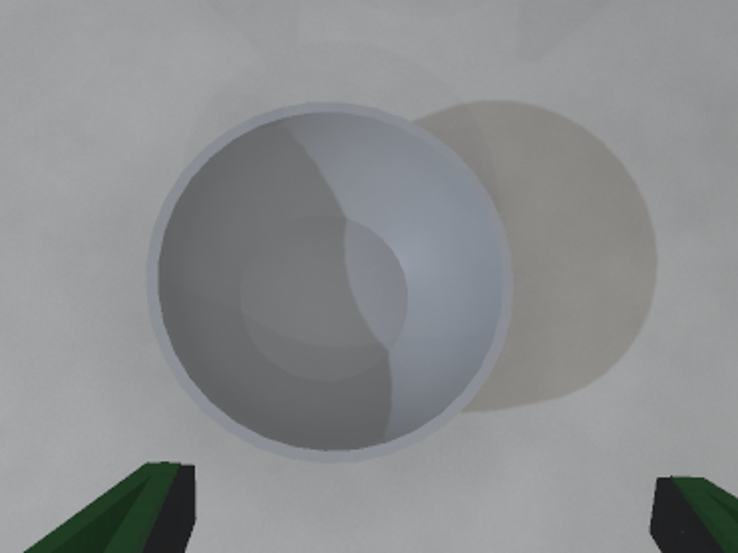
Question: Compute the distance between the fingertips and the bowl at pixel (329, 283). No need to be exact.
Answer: 0.14 meters.

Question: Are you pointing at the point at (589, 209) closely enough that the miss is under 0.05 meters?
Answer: No.

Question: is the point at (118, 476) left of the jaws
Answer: Yes.

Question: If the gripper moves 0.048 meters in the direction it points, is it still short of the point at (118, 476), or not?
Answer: Yes.

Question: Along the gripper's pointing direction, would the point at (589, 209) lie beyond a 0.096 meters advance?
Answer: Yes.

